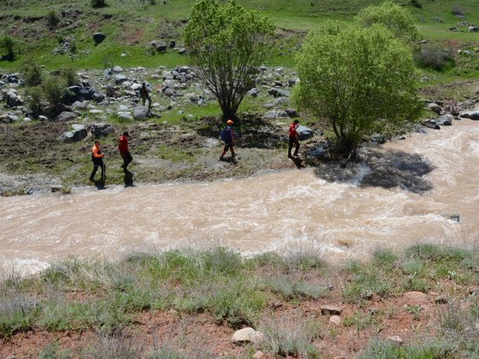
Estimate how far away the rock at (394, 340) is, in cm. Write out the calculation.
Endpoints: (387, 337), (402, 343)
True span ≈ 28.9 cm
Apparent span = sqrt((402 - 387)^2 + (343 - 337)^2) = 16 px
Focal length ≈ 440 px
Depth = focal length * true span / apparent span = 440 * 28.9 / 16 = 794.8 cm
